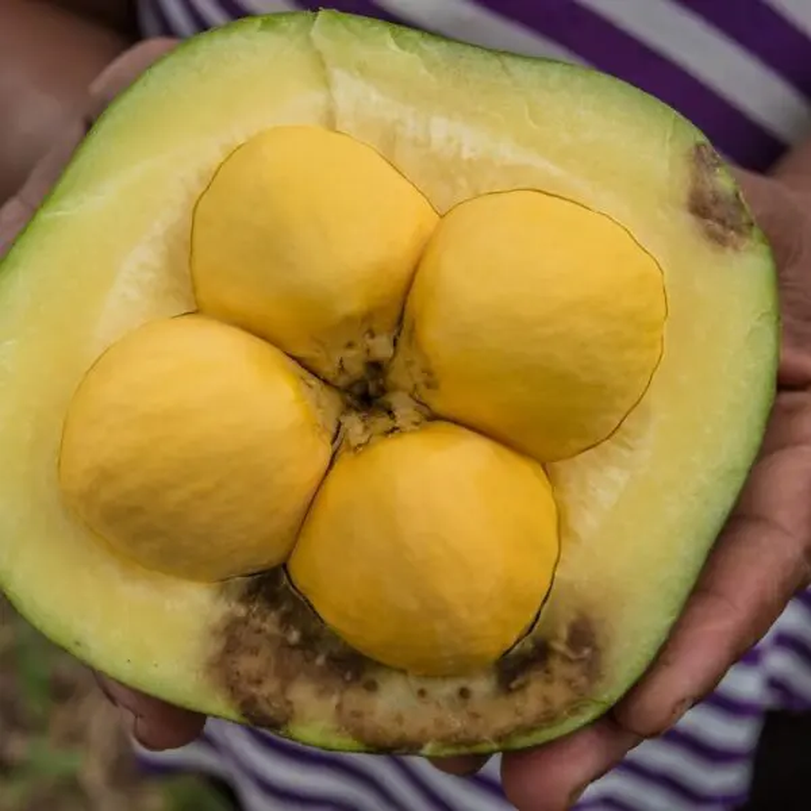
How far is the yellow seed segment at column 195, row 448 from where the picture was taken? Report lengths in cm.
38.7 cm
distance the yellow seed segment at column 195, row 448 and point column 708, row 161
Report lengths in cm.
13.5 cm
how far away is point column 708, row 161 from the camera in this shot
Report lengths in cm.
42.5 cm
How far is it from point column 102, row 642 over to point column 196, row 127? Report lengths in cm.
11.8 cm
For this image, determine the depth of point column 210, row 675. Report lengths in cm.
41.7 cm
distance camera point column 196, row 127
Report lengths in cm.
42.4 cm
